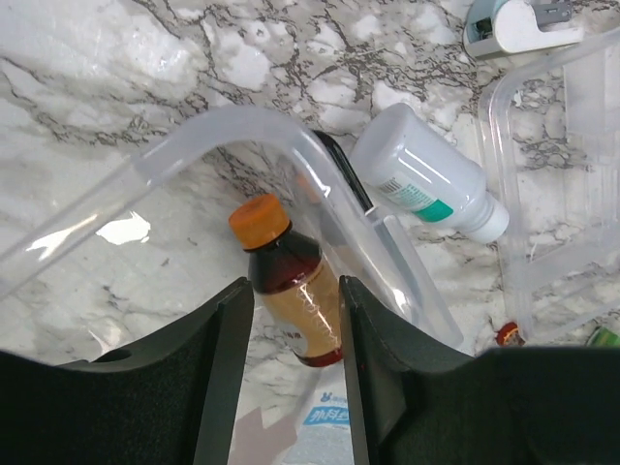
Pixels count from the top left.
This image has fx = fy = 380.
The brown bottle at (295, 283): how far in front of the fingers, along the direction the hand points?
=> approximately 24 millimetres
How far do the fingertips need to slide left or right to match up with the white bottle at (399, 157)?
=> 50 millimetres right
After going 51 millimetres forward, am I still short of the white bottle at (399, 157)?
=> yes
